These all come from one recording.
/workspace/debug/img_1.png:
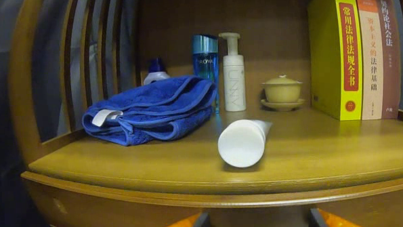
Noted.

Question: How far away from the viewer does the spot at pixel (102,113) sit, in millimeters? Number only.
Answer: 292

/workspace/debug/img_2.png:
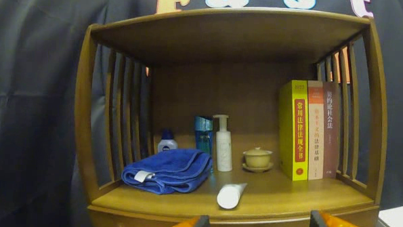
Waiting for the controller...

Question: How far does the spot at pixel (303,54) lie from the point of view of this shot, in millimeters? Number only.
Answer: 592

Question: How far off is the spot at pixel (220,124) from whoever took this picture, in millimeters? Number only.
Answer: 690

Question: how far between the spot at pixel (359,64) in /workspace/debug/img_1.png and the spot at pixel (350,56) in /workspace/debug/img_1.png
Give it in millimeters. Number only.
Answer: 23

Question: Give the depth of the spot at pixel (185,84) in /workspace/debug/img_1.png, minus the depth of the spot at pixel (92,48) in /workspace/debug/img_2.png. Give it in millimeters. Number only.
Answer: -104

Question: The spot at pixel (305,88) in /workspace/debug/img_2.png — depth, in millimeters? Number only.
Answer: 508

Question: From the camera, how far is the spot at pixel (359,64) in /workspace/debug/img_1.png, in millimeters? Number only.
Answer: 287

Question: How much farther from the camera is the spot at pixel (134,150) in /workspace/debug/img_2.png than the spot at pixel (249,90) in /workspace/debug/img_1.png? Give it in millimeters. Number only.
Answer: 124

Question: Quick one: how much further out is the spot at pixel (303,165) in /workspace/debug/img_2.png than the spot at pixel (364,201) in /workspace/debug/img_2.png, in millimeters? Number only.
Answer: 211

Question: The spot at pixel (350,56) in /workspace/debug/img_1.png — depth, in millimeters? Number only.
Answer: 289

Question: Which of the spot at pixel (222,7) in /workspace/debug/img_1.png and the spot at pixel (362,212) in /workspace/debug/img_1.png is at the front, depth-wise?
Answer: spot at pixel (362,212) in /workspace/debug/img_1.png

